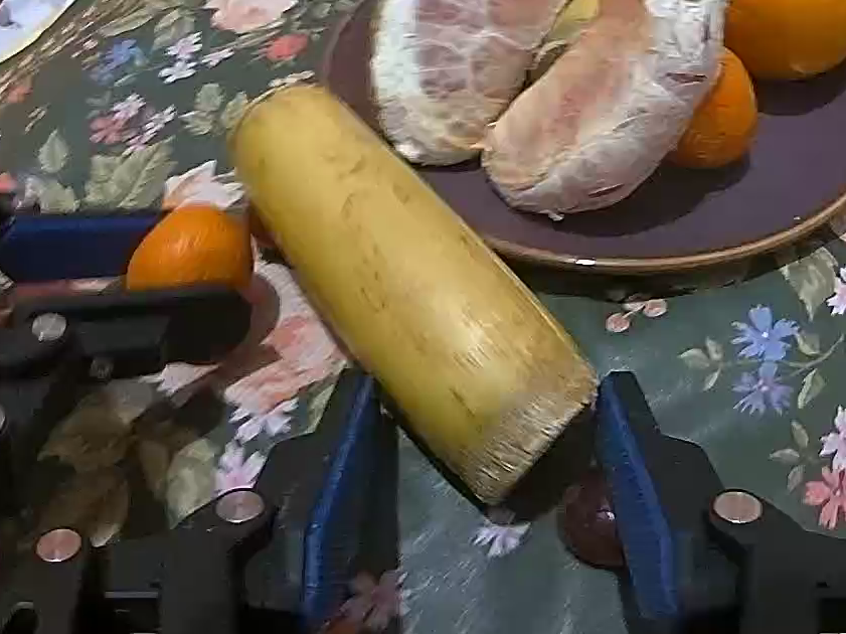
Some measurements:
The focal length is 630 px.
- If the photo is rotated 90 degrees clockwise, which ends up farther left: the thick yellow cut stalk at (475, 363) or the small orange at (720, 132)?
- The thick yellow cut stalk.
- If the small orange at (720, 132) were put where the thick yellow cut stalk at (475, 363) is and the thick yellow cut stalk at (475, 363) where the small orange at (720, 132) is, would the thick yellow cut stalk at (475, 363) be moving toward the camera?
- No.
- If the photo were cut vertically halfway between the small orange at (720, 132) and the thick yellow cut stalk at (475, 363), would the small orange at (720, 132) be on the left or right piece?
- Right.
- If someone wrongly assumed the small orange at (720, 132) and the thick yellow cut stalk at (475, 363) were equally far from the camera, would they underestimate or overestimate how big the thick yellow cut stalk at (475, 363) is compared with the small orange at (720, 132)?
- Overestimate.
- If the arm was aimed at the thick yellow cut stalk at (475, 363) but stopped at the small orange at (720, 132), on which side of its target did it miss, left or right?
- Right.
